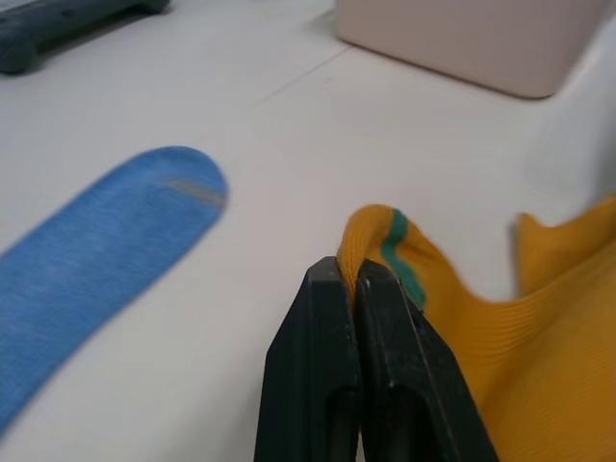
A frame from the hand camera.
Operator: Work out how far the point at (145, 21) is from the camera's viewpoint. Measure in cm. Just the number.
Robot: 44.5
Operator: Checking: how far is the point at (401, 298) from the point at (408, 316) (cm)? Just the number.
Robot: 0.4
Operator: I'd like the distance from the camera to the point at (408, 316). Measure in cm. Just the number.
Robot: 6.8
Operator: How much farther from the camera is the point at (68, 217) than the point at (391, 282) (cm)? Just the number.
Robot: 13.7
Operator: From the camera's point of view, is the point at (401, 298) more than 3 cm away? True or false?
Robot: True
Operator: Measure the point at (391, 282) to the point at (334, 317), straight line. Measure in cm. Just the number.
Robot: 1.5
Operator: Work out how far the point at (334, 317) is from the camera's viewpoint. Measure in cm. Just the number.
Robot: 6.7
